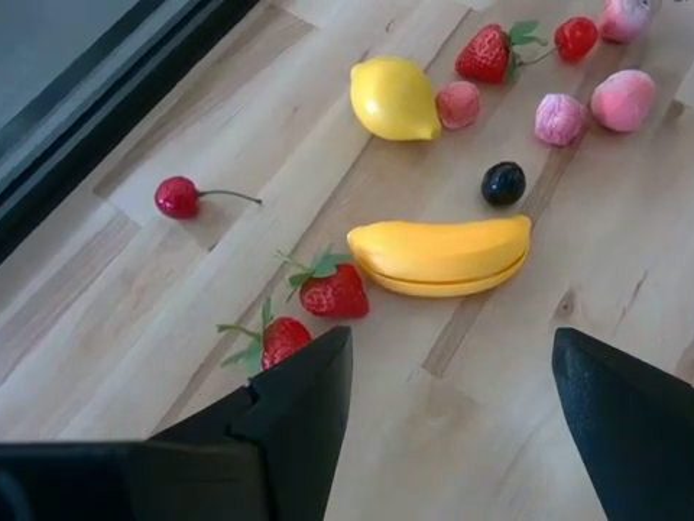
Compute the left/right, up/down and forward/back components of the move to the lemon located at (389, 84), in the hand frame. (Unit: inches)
Estimate: 0.9 inches left, 2.4 inches up and 6.8 inches forward.

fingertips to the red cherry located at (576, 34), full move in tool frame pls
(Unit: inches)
In the end effector's own frame, reaching the red cherry located at (576, 34) takes a move of 3.5 inches right, 3.6 inches up and 8.6 inches forward.

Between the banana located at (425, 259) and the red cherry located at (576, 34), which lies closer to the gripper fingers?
The banana is nearest.

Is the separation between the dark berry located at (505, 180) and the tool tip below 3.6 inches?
No

